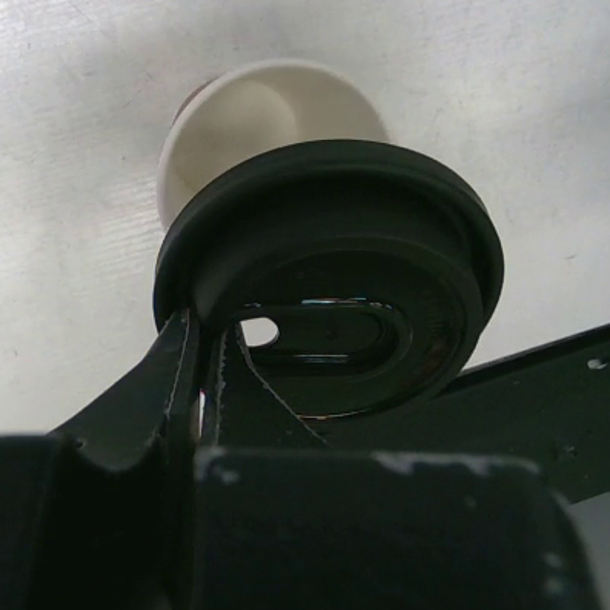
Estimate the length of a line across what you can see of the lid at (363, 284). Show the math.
Real size ≈ 7.8 cm
Endpoints: (201, 189), (474, 350)
Size in the image = √((474 − 201)² + (350 − 189)²) = 317 px
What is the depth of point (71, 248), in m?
0.303
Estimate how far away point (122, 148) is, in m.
0.289
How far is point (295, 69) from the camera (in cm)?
28.2
